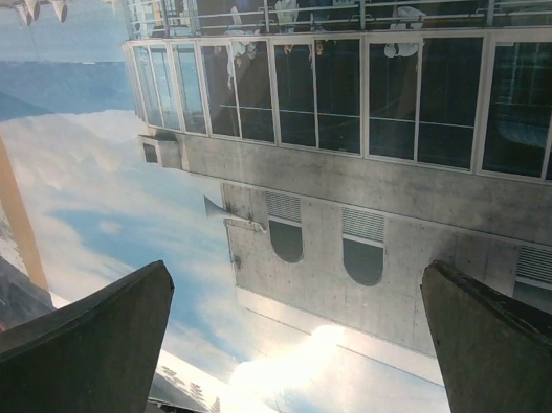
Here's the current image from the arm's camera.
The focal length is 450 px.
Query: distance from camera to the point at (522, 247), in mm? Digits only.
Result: 127
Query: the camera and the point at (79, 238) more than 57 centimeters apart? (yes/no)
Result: no
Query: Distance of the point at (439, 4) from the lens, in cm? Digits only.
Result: 11.8
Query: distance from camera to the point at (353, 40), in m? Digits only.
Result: 0.137
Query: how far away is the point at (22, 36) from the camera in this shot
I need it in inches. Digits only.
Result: 10.0
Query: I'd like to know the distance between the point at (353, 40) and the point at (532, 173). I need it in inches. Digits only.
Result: 2.5
